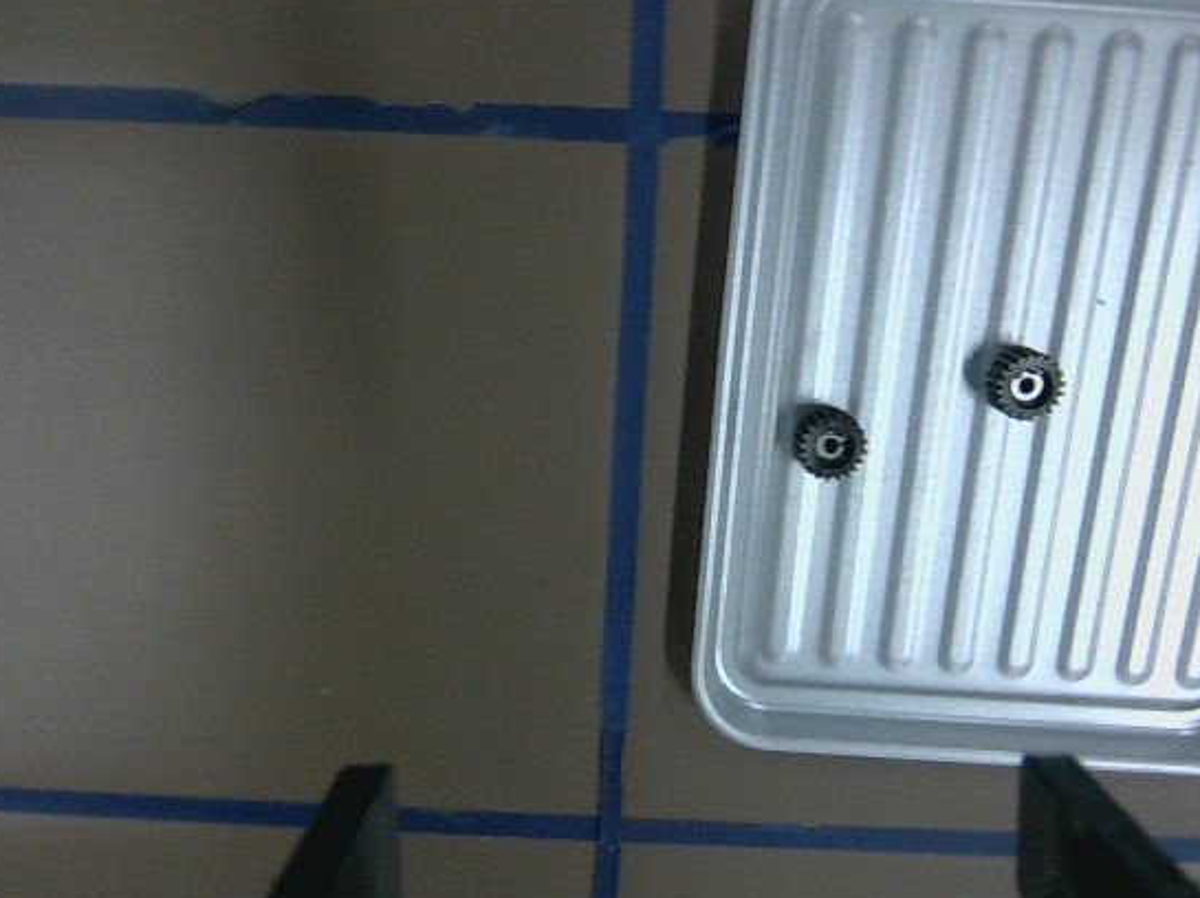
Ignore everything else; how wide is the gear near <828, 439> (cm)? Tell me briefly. Somewhere near 2.2 cm.
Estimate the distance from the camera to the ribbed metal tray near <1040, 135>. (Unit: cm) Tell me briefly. Roughly 30.3 cm from the viewpoint.
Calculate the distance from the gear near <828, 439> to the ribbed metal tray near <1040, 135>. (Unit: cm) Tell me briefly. Roughly 11.0 cm.
